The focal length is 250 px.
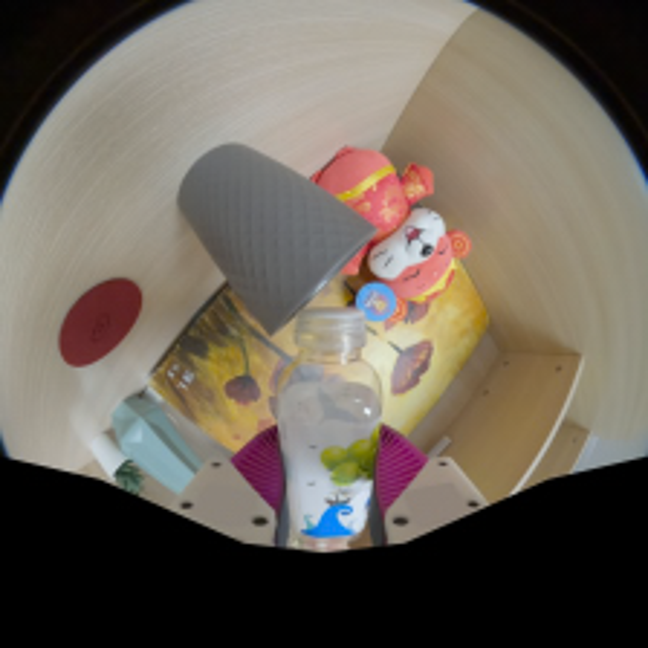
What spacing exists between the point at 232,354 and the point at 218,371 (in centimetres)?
3.2

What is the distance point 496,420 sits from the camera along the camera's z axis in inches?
14.73

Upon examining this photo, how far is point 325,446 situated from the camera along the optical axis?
106 millimetres

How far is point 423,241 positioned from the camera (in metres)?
0.25

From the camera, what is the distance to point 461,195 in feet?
0.99

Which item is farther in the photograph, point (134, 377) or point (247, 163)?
point (134, 377)

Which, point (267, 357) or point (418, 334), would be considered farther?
point (418, 334)

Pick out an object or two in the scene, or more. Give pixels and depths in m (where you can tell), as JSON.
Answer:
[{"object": "dark red disc", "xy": [99, 322]}, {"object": "clear plastic water bottle", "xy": [334, 435]}, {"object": "grey cup", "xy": [267, 221], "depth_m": 0.105}]

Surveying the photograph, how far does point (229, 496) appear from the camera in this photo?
0.07m

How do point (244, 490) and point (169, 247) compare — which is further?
point (169, 247)

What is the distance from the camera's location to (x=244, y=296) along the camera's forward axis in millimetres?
125

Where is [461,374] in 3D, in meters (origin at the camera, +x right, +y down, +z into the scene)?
(0.294, 0.111, 0.482)

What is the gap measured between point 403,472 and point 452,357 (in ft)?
1.31

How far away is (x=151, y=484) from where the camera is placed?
0.34m

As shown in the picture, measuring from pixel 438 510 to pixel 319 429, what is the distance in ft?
0.21

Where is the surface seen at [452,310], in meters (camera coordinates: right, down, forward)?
(0.233, -0.022, 0.420)

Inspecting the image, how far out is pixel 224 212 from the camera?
0.11 m

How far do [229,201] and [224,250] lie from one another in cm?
2.5
